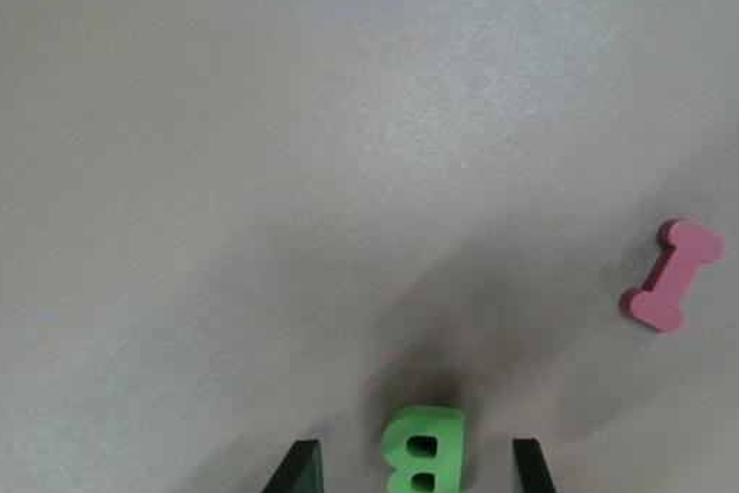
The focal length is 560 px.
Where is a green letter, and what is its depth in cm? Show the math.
Pixel: (423, 437)
Edges: (385, 457), (462, 461)
Apparent size = sqrt((462 - 385)^2 + (461 - 457)^2) = 77 px
True size: about 2.3 cm
Depth = focal length * true size / apparent size = 560 * 2.3 / 77 = 16.7 cm
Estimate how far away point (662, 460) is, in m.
0.175
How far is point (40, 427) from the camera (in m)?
0.173
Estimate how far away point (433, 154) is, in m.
0.163
